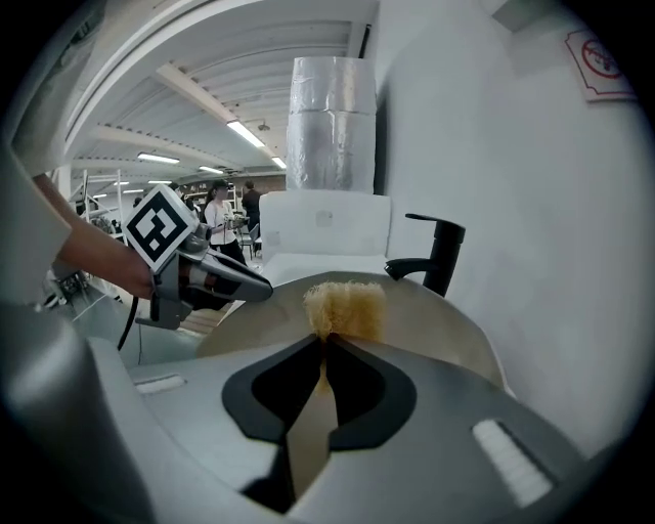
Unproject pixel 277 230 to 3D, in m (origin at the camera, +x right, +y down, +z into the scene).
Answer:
(-0.186, -0.103, 0.573)

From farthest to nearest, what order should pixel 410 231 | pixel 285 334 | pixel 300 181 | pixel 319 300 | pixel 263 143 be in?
pixel 263 143
pixel 300 181
pixel 410 231
pixel 285 334
pixel 319 300

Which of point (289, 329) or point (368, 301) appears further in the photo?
point (289, 329)

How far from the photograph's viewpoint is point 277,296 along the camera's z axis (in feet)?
0.720

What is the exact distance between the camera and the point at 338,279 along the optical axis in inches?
9.43

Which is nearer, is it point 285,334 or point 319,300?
point 319,300

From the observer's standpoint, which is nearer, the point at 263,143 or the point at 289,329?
the point at 289,329

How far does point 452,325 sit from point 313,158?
64.7cm

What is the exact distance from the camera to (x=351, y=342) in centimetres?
9.1

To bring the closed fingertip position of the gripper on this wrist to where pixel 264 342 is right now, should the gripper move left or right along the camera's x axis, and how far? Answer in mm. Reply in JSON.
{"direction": "left", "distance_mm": 77}

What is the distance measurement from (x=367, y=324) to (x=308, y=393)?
0.216 feet

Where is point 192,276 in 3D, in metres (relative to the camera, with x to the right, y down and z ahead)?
(-0.148, 0.021, 0.139)

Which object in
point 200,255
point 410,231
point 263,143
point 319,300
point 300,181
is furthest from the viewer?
point 263,143

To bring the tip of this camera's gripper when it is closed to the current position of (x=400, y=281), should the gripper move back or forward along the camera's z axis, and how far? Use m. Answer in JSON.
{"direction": "forward", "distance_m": 0.085}

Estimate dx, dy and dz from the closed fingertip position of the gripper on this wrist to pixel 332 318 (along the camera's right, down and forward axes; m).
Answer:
(0.011, -0.008, 0.002)

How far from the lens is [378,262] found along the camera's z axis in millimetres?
519

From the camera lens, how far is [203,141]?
7.986ft

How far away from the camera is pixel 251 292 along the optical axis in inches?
7.19

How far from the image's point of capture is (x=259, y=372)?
55 millimetres

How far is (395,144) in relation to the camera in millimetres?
486

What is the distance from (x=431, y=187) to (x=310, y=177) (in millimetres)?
427

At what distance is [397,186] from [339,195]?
0.708 ft

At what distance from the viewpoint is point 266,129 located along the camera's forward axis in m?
1.955

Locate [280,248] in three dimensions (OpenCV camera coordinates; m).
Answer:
(-0.178, -0.037, 0.591)

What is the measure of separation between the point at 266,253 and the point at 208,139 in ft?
12.964

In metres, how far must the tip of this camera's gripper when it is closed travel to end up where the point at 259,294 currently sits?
0.117

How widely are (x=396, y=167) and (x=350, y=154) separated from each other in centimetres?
18.5
